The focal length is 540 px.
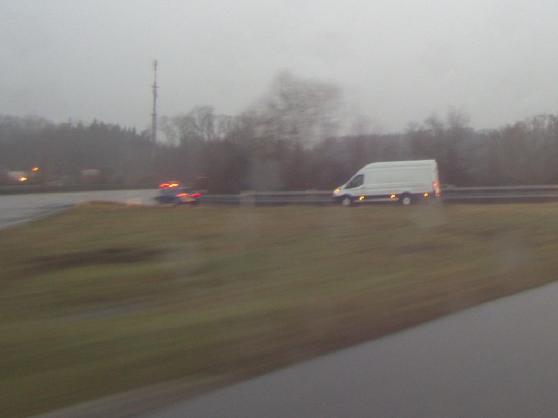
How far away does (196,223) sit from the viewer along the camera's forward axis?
61.5 feet

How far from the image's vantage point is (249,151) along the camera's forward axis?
1983 inches

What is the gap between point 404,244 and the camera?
1025cm

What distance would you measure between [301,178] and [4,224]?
24285mm

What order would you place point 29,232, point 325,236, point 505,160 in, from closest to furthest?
1. point 325,236
2. point 29,232
3. point 505,160

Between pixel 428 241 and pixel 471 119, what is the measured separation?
34760 mm

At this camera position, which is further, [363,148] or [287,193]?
[287,193]

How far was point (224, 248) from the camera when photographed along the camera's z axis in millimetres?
11541

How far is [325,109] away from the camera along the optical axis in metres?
42.8

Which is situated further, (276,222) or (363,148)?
(363,148)

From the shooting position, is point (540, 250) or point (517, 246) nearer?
point (540, 250)

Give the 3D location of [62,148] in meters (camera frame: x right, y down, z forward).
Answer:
(-14.15, -3.98, 38.12)

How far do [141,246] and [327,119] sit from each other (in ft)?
114

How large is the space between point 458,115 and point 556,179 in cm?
951

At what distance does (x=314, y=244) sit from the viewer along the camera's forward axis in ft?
35.8

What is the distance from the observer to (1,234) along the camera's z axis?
18717 mm

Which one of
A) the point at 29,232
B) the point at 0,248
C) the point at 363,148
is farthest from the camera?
the point at 363,148

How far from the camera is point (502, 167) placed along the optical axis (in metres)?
38.0

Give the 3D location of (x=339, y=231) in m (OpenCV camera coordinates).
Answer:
(1.59, 0.55, 13.95)

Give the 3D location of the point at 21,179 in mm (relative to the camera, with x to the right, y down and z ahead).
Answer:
(-28266, -3363, 64849)

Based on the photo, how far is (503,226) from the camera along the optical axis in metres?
12.8

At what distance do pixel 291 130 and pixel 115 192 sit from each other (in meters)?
14.0

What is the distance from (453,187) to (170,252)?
25857 millimetres
